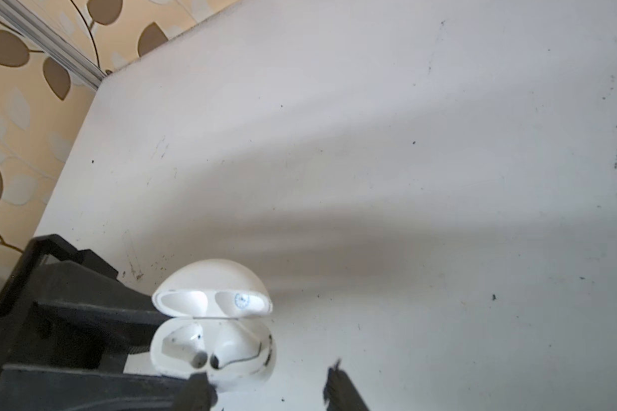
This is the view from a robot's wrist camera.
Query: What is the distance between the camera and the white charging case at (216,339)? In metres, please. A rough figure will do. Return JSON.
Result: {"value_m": 0.13}
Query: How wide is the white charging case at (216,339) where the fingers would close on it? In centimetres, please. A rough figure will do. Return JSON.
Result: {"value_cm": 4}
